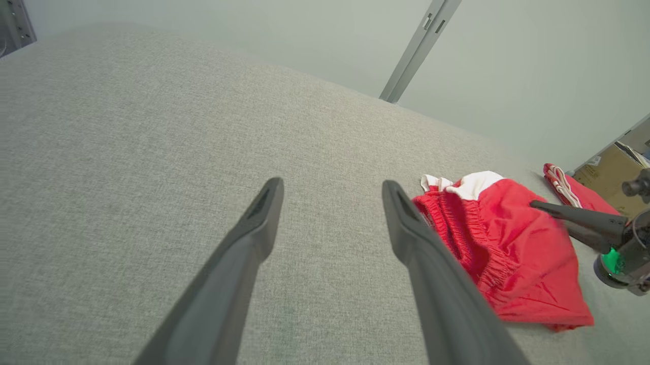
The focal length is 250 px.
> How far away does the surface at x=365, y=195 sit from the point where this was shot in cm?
25.2cm
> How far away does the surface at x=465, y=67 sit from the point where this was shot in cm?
72.6cm
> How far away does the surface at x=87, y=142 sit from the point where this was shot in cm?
18.5cm
